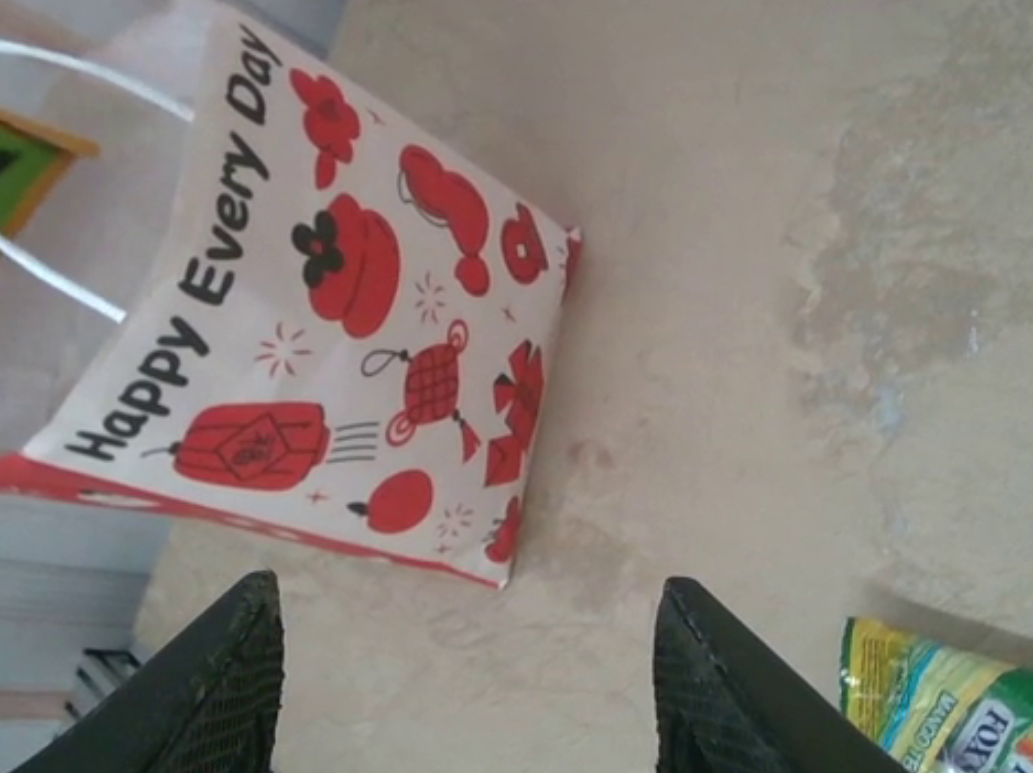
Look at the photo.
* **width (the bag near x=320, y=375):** 25.0 cm
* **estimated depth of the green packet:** 27.9 cm
